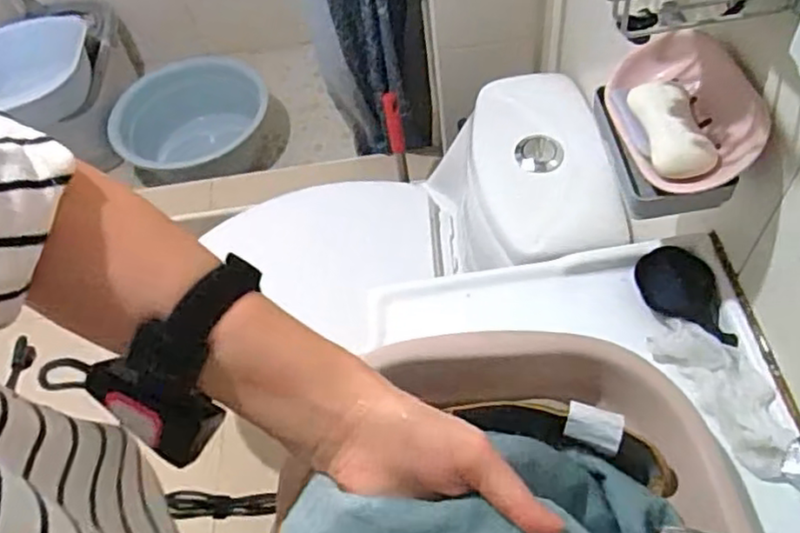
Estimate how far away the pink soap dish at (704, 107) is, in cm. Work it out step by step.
Endpoints: (648, 42), (726, 183)
True size ~ 12.7 cm
Apparent size = sqrt((726 - 648)**2 + (183 - 42)**2) = 161 px
Focal length ~ 660 px
Depth = focal length * true size / apparent size = 660 * 12.7 / 161 = 52.1 cm
